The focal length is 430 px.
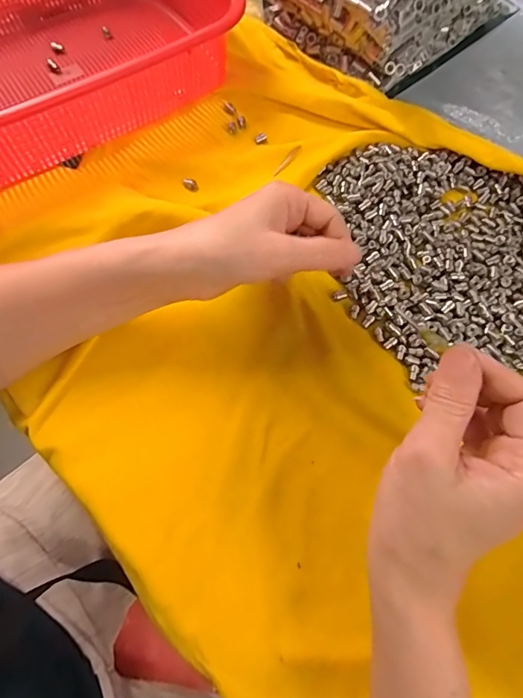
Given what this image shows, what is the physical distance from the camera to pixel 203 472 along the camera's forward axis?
27.6 centimetres

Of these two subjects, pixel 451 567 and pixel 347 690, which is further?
pixel 347 690

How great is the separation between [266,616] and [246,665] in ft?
0.072

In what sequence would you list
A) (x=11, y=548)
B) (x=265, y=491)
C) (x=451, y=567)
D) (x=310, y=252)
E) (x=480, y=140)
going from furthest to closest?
1. (x=11, y=548)
2. (x=480, y=140)
3. (x=265, y=491)
4. (x=310, y=252)
5. (x=451, y=567)

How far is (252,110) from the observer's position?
359mm

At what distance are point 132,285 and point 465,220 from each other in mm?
259

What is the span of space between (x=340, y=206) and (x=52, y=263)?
21.1 cm

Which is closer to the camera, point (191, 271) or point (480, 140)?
point (191, 271)

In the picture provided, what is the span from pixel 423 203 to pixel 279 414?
200 millimetres

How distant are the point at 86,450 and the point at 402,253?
0.826ft

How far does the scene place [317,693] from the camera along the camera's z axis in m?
0.246

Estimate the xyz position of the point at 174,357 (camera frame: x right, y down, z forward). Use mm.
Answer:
(-57, 3, 294)

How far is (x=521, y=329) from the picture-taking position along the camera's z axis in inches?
11.85

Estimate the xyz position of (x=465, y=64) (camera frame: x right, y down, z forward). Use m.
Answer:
(0.200, -0.280, 0.382)

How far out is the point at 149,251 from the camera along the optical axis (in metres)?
0.229

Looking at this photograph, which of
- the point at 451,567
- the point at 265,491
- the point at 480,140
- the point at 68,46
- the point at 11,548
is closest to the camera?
the point at 451,567

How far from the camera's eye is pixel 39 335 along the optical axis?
9.98 inches

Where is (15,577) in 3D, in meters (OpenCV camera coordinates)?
(-0.211, 0.190, 0.414)

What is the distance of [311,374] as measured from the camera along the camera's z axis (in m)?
0.292

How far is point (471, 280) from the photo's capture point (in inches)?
12.11

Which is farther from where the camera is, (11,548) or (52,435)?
(11,548)

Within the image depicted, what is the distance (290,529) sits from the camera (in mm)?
268

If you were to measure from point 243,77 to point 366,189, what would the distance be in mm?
161
